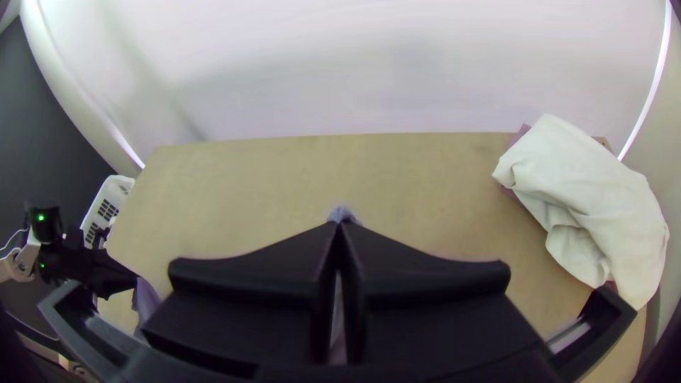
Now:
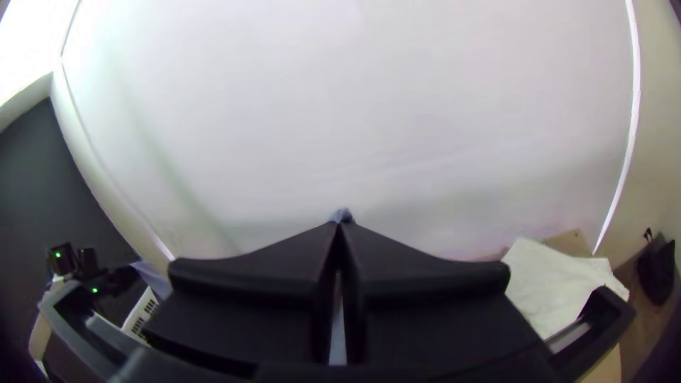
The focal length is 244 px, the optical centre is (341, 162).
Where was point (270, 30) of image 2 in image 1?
out of view
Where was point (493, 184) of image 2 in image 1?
[513, 38]
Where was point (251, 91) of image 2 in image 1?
out of view
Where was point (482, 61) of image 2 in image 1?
out of view
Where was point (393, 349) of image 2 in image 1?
on the gripper
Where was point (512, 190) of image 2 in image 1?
[534, 56]
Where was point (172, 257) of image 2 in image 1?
[127, 146]
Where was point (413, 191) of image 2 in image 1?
[408, 18]
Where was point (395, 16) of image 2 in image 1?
out of view
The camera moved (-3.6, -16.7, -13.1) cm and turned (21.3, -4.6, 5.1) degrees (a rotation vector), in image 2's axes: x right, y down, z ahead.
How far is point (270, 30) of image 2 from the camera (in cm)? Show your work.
Same point in image 1: out of view, so can't triangulate
Depth ≈ 38.4 cm
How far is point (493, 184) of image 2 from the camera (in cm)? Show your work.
Same point in image 1: (513, 38)
Lens distortion: too large to triangulate
Depth ≈ 46.2 cm
